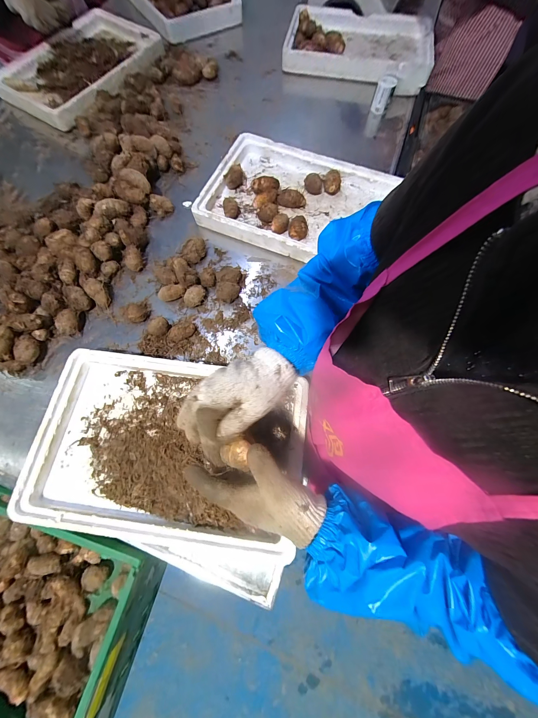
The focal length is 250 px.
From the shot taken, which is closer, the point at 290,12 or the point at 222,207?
the point at 222,207

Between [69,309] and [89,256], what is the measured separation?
0.121m

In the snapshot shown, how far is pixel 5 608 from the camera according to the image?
51.2 centimetres

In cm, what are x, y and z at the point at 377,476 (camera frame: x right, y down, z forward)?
(10.5, 11.4, 24.4)

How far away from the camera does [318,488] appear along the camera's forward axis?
17.35 inches

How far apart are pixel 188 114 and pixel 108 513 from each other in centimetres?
100.7

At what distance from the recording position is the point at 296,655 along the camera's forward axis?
960 millimetres

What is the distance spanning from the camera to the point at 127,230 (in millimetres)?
568

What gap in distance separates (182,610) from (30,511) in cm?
96.0

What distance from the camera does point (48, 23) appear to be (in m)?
0.638

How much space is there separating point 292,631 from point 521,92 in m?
1.497

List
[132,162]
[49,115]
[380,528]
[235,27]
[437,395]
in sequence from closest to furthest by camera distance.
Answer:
1. [437,395]
2. [380,528]
3. [132,162]
4. [49,115]
5. [235,27]

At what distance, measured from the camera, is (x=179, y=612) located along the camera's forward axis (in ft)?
3.253

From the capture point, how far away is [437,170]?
0.192m

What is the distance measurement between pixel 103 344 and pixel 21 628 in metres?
0.583

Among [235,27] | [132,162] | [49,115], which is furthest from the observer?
[235,27]

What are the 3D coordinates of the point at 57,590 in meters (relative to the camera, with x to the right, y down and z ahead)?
(-0.426, 0.465, 0.505)

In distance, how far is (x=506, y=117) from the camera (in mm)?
152

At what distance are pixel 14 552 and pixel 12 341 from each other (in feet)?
1.450

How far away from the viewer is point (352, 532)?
25.7 centimetres

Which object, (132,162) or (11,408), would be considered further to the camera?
(132,162)

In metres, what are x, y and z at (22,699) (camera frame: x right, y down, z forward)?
(-0.459, 0.635, 0.469)

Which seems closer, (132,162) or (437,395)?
(437,395)
